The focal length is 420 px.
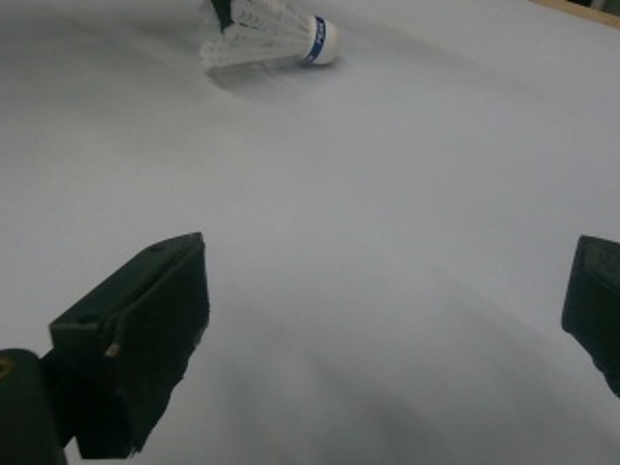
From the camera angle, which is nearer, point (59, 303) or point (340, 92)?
point (59, 303)

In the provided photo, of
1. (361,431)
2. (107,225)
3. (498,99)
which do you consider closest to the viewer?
(361,431)

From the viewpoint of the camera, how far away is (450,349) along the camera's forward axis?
0.141 m

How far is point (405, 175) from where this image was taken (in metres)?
0.198

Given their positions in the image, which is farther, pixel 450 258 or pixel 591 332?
pixel 450 258

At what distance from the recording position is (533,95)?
0.246 meters

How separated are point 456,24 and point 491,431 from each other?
29.3 centimetres

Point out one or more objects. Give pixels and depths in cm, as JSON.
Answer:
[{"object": "shuttlecock", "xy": [266, 37], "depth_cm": 24.2}]

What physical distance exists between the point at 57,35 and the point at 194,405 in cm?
26.9

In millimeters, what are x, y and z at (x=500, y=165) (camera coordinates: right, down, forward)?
(96, -33, 204)

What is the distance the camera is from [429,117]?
0.229 m

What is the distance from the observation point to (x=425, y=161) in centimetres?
20.5

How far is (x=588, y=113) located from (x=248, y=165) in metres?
0.199

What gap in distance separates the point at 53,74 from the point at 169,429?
0.222 m

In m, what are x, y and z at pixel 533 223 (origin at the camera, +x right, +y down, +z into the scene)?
(0.099, -0.004, 0.178)

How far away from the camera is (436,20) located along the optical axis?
12.40 inches

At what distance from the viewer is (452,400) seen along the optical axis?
13.0 centimetres

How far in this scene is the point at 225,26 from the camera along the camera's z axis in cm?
23.7
